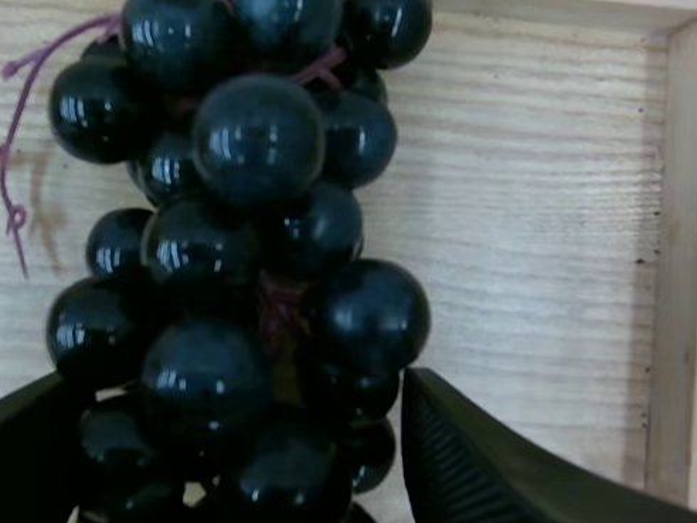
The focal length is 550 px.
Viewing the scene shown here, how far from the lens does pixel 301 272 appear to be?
101 mm

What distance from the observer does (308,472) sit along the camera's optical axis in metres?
0.081

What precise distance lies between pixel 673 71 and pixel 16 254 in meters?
0.177

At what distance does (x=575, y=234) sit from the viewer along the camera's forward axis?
0.151 metres

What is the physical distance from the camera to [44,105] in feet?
0.431

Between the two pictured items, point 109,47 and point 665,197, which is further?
point 665,197

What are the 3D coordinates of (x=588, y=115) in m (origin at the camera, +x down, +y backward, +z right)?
(-0.039, -0.150, 0.064)

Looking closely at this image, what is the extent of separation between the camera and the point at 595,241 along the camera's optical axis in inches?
5.96

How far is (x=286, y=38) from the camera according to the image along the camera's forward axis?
9.9 centimetres

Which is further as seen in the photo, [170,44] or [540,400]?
[540,400]

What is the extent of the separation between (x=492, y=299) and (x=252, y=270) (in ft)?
0.255

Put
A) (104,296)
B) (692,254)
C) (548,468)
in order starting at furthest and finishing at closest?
(692,254), (104,296), (548,468)

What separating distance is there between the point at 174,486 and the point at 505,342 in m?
0.092

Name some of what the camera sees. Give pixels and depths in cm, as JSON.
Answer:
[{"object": "tray floor", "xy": [534, 182], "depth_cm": 14.9}]

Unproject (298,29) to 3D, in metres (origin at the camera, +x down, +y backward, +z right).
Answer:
(-0.042, -0.098, -0.009)

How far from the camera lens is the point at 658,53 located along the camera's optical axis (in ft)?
0.497

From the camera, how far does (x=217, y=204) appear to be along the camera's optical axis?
9.1cm
